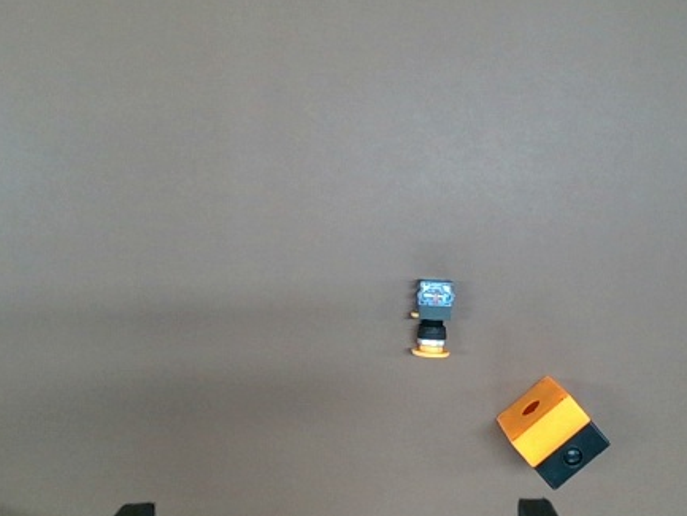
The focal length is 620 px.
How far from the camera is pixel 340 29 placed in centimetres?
60.9

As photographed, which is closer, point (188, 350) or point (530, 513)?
point (530, 513)

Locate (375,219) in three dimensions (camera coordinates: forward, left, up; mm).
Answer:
(622, -33, 38)

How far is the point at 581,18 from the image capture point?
59.6 centimetres

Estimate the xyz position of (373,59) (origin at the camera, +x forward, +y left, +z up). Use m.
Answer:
(0.609, -0.030, 0.193)

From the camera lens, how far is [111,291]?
641mm

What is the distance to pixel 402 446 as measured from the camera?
0.639m

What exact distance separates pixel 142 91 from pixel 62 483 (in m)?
0.420

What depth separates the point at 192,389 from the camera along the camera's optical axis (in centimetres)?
64.5

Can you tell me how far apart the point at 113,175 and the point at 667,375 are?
60.6cm

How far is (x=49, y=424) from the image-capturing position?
0.656m

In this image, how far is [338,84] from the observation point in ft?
2.012

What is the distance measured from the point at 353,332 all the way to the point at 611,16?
404mm

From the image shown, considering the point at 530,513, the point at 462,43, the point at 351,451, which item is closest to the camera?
the point at 530,513

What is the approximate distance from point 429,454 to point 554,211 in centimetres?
28.5

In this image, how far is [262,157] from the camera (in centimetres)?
62.3

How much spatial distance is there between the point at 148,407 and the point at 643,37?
2.054 feet

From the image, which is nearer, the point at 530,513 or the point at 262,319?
the point at 530,513

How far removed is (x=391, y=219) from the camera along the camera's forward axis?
0.621 meters

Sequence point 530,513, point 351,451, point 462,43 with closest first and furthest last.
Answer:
point 530,513 → point 462,43 → point 351,451

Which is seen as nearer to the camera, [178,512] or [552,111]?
[552,111]

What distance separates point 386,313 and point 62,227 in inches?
13.38

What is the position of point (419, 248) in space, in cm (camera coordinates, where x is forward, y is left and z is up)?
(62.2, -7.8, 0.9)
